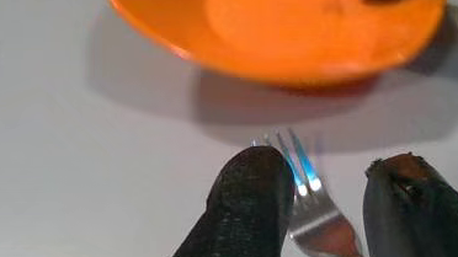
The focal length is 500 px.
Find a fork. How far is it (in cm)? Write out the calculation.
Position in the image: (321, 231)
Edges: (291, 238), (338, 209)
Size in pixels = sqrt((338 - 291)^2 + (238 - 209)^2) = 55 px
Physical size ≈ 2.5 cm
Distance = focal length * physical size / size in pixels = 500 * 2.5 / 55 = 22.7 cm
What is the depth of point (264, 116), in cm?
27.5
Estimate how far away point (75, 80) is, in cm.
30.2
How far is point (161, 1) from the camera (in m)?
0.292
